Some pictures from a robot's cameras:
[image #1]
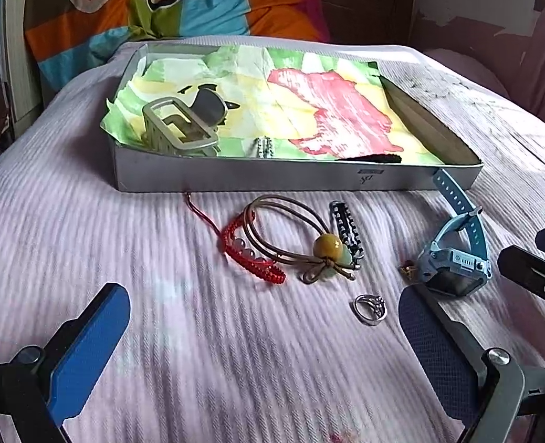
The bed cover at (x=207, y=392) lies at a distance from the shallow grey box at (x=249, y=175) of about 137 mm.
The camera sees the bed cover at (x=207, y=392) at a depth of 118 mm.
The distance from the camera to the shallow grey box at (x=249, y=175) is 210 mm.
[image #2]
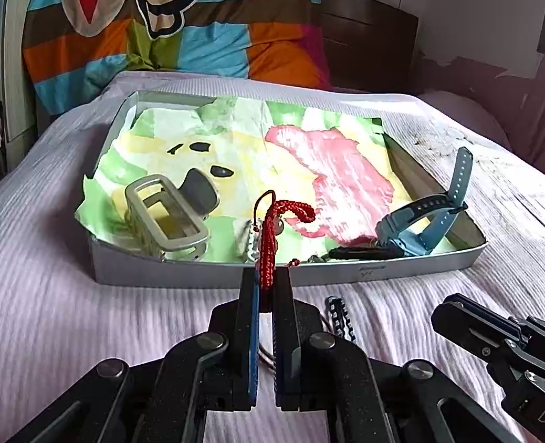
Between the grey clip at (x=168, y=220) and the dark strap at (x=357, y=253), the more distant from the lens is the dark strap.
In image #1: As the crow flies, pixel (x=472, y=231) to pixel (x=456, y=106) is 308 mm.
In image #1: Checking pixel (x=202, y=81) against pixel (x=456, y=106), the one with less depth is pixel (x=202, y=81).
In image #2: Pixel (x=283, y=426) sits 138 mm from the camera.
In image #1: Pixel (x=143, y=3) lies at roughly 975 mm from the camera.
